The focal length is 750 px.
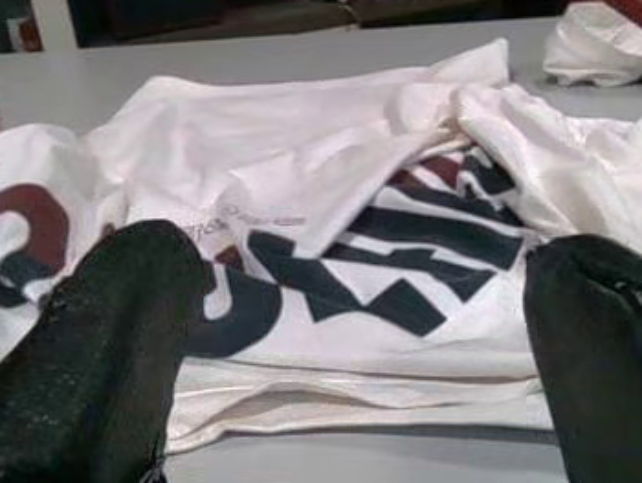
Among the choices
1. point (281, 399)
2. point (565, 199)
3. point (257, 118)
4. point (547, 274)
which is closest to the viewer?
point (547, 274)

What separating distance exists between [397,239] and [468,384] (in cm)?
11.6

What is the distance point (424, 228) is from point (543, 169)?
0.07 m

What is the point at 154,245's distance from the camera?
0.09 metres

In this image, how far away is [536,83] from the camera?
2.054 ft

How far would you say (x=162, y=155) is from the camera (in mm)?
527

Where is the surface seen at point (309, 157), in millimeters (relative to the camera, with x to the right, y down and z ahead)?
(-8, -55, 489)

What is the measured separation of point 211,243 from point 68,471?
0.32 metres

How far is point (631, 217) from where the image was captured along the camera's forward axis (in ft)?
1.13

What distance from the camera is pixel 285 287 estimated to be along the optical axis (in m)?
0.33

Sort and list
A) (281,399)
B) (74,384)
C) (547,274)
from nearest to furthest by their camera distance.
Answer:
1. (74,384)
2. (547,274)
3. (281,399)

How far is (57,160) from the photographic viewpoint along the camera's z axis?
42.5 cm

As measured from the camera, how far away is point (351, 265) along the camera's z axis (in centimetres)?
34.7

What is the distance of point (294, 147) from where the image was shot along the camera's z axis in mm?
514

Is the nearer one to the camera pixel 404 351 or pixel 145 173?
pixel 404 351

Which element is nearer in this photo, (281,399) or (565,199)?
(281,399)

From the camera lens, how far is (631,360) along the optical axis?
7.3cm

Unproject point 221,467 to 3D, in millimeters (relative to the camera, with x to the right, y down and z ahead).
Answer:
(-33, 75, 253)

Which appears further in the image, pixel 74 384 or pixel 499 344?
pixel 499 344

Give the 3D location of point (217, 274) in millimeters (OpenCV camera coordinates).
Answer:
(-48, 15, 348)

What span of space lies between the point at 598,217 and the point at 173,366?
0.948ft

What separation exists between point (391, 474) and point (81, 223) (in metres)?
0.24

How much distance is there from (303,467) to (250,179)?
0.26 m
